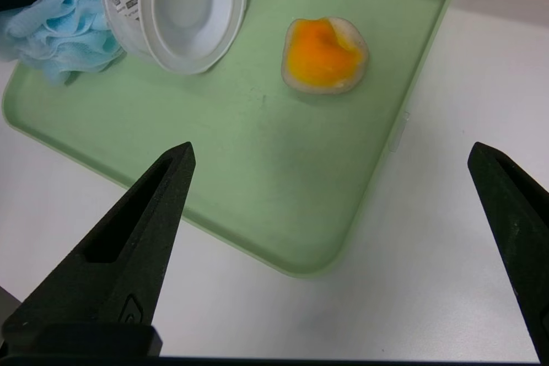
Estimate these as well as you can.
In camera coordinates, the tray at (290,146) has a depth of 27.8 centimetres.
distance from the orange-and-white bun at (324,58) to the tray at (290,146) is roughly 7.2 centimetres
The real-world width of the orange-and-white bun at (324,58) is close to 6.0 centimetres.
